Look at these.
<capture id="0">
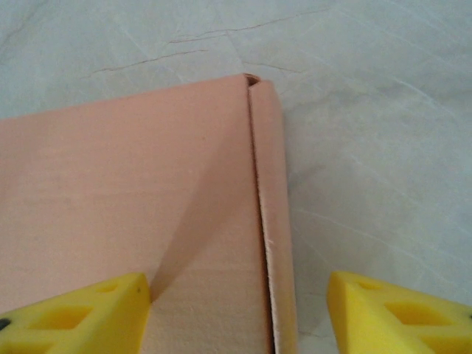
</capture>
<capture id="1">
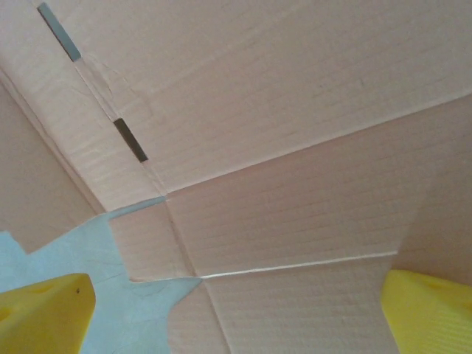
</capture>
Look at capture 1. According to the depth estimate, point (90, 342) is 0.189m from the camera.
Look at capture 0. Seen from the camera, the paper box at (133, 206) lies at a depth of 0.100m.
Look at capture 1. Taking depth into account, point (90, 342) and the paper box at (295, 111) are 0.197m apart.
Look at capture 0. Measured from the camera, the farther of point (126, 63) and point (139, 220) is point (126, 63).
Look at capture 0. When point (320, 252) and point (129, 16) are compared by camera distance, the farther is point (129, 16).
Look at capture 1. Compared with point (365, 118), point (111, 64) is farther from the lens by 0.039m.
